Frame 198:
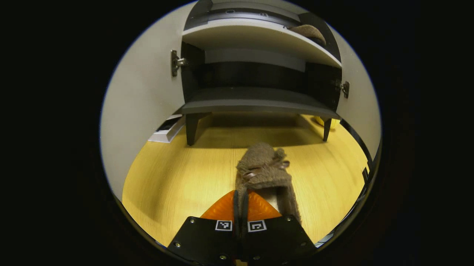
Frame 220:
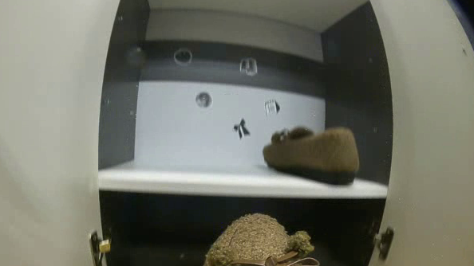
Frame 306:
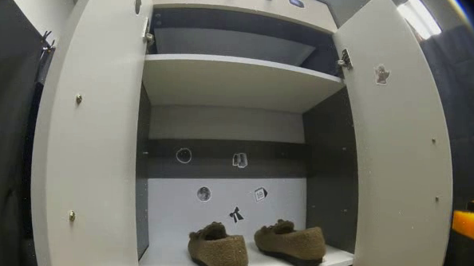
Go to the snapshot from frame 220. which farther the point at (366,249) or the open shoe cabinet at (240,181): The point at (366,249)
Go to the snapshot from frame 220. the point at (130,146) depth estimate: 47.8 cm
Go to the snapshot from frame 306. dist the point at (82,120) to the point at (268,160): 59.1 cm
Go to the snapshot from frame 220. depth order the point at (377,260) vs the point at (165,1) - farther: The point at (165,1)
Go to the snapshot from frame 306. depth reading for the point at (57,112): 15.2 cm
